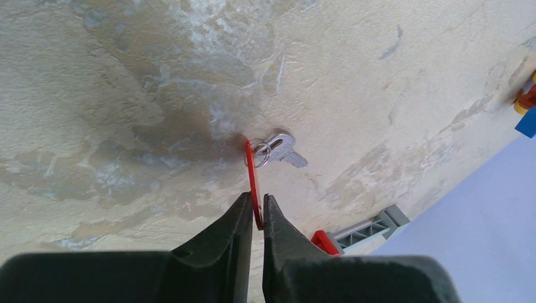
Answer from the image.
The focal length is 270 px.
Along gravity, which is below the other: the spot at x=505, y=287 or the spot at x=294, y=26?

the spot at x=294, y=26

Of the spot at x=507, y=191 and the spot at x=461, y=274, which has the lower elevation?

the spot at x=507, y=191

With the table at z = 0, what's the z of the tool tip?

~2.8 centimeters

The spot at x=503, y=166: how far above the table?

~1.9 centimeters

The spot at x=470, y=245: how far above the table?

~8.9 centimeters

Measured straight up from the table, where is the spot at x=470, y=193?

~2.1 centimeters

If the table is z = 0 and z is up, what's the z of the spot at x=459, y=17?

~0.0 centimeters

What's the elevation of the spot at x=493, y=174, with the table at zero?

~2.0 centimeters

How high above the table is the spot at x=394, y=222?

~2.2 centimeters

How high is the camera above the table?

~10.4 centimeters

